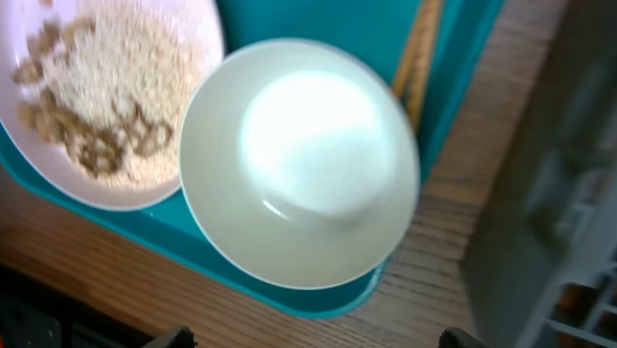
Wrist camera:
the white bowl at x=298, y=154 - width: 0.117 m
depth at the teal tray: 0.196 m
